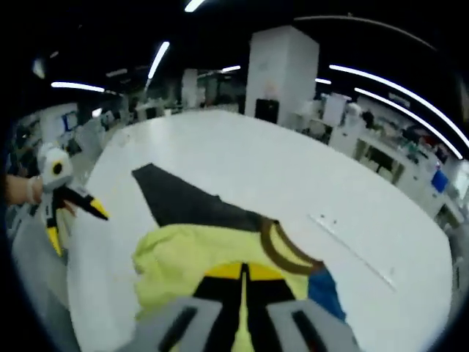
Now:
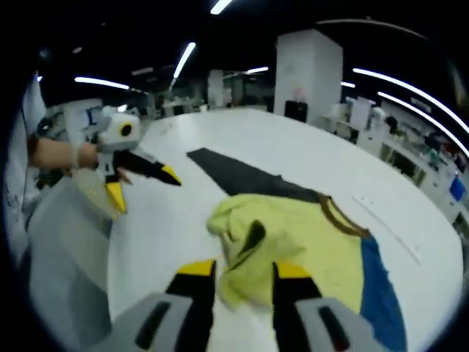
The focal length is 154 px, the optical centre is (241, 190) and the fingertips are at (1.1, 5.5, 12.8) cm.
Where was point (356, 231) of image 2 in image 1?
[304, 266]
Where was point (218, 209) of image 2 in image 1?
[142, 243]
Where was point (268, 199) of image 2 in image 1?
[197, 229]
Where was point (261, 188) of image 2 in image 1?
[193, 215]
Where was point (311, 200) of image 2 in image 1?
[250, 228]
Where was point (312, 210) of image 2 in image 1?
[248, 241]
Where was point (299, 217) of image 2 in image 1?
[229, 252]
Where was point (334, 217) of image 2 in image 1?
[276, 250]
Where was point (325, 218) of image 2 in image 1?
[263, 253]
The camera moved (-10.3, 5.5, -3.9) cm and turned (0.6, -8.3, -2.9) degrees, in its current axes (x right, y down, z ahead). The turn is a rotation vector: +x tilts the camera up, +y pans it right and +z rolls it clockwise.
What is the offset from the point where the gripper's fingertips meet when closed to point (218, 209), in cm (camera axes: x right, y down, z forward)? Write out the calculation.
Match in image 1: (142, 243)
Lens distortion: too large to triangulate
Depth by eye ≈ 28.4 cm
Right of the camera = (x - centre x) * depth / focal length = (218 - 241) * 28.4 / 154 = -4.2 cm
Down from the camera = (y - centre y) * depth / focal length = (209 - 190) * 28.4 / 154 = 3.5 cm
Offset = (right, down, depth) - fingertips = (-4.2, 3.5, 28.4) - (1.1, 5.5, 12.8) = (-5.3, -2.0, 15.6) cm
Between the fingers? no
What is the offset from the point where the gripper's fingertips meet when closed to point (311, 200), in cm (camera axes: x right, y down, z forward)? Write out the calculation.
Match in image 1: (250, 228)
Lens distortion: too large to triangulate
Depth by eye ≈ 32.1 cm
Right of the camera ≈ 15.9 cm
Down from the camera ≈ 2.3 cm
Offset = (right, down, depth) - fingertips = (15.9, 2.3, 32.1) - (1.1, 5.5, 12.8) = (14.8, -3.2, 19.3) cm
Between the fingers? no
